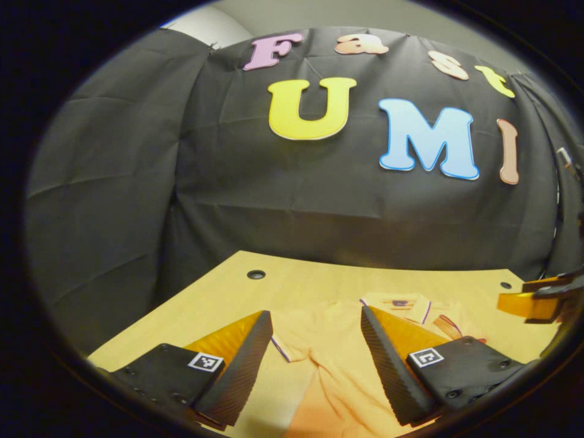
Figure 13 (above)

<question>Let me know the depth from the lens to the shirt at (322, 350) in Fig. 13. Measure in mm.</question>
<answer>approx. 273 mm</answer>
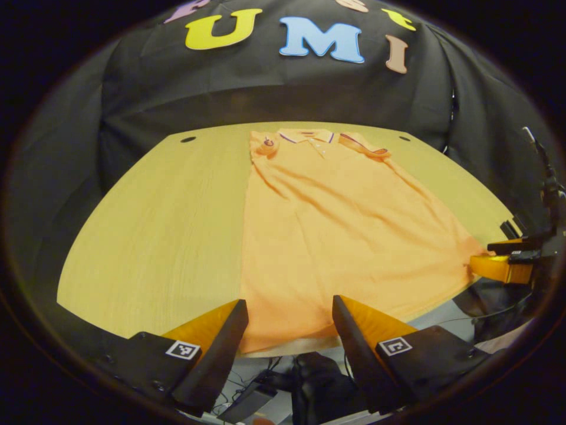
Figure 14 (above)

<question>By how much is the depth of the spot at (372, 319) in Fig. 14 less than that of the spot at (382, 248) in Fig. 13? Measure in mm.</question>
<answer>523 mm</answer>
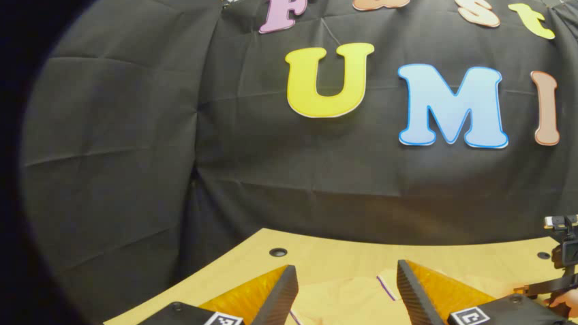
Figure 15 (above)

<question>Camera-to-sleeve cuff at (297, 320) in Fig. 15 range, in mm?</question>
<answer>approx. 334 mm</answer>
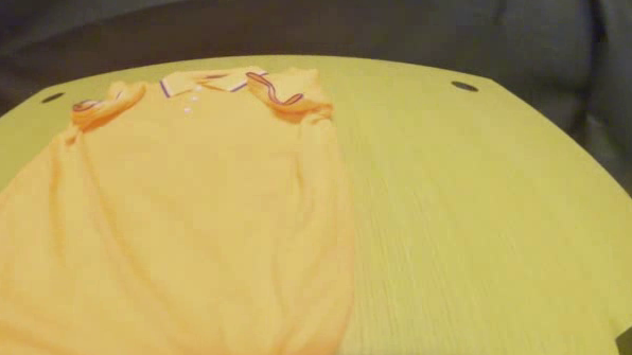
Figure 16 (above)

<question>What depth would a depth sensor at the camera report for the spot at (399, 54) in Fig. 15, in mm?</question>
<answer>approx. 628 mm</answer>
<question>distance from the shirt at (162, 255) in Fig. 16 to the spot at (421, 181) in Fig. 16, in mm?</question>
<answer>approx. 226 mm</answer>
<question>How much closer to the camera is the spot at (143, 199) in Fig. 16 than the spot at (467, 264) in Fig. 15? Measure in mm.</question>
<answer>152 mm</answer>
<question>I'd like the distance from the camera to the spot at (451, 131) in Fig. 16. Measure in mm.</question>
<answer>approx. 407 mm</answer>
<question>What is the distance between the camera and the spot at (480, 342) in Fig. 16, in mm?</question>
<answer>approx. 161 mm</answer>
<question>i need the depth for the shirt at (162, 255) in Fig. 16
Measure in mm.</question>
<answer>approx. 200 mm</answer>
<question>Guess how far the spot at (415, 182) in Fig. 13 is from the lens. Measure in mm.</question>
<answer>approx. 560 mm</answer>
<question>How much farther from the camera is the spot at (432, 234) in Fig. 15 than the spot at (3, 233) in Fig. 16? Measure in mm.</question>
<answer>386 mm</answer>
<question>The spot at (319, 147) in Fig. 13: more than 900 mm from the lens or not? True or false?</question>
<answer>false</answer>
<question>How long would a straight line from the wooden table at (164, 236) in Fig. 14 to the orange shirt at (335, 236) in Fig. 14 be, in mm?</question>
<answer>approx. 226 mm</answer>
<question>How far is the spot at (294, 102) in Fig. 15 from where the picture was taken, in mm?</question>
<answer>approx. 826 mm</answer>
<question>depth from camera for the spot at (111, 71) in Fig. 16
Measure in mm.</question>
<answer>approx. 712 mm</answer>
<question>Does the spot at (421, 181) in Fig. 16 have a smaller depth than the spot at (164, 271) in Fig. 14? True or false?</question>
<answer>false</answer>
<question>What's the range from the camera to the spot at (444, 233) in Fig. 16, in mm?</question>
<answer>approx. 242 mm</answer>
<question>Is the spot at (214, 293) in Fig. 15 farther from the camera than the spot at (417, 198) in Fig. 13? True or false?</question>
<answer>false</answer>
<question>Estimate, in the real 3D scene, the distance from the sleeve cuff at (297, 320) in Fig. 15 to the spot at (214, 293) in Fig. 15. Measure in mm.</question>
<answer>approx. 212 mm</answer>
